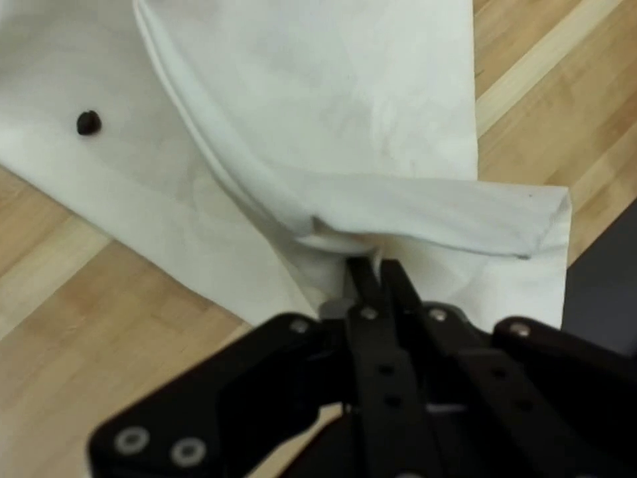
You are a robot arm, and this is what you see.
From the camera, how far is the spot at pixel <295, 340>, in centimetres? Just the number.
11.2
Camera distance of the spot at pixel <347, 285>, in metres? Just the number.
0.162
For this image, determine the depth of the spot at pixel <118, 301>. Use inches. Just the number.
11.7
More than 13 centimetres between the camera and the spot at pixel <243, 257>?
yep
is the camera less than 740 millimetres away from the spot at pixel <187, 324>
yep
